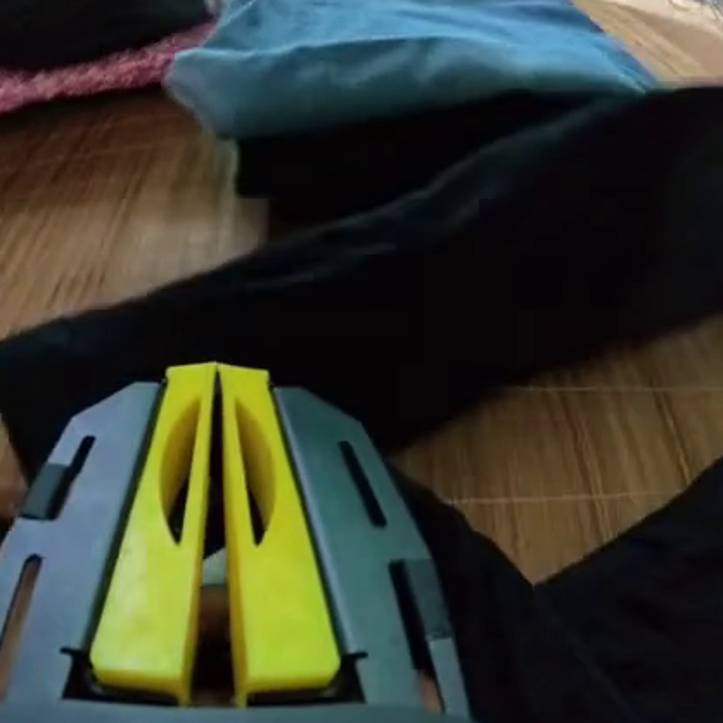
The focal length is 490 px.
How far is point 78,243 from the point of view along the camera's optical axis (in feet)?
1.387

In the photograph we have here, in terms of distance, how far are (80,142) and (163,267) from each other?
33.2cm

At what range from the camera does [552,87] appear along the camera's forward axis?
35.0 centimetres

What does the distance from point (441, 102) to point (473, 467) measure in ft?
0.872

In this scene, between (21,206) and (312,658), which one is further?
(21,206)

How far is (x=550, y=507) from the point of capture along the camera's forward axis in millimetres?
302

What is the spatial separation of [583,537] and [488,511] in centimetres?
6.7

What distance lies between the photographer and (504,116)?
365mm

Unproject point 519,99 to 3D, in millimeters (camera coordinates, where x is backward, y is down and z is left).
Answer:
(-359, -202, -137)

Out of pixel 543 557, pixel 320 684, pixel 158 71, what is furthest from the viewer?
pixel 158 71

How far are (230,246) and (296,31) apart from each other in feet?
0.687

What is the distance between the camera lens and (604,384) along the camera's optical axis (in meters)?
0.368

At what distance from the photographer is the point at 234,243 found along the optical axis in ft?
1.415

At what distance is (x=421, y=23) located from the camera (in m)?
0.416

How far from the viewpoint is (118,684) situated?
53 mm

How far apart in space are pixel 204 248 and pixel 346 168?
147 mm

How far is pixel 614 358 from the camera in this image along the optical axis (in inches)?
15.15

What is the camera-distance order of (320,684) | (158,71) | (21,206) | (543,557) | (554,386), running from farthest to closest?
(158,71) → (21,206) → (554,386) → (543,557) → (320,684)

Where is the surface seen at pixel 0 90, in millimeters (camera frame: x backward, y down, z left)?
(-543, -442, 523)

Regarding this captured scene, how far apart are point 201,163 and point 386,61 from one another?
27.2 cm

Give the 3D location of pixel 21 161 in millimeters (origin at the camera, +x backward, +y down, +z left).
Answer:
(-530, -293, 452)

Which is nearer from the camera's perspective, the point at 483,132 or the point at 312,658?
the point at 312,658

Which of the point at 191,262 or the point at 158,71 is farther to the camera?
the point at 158,71
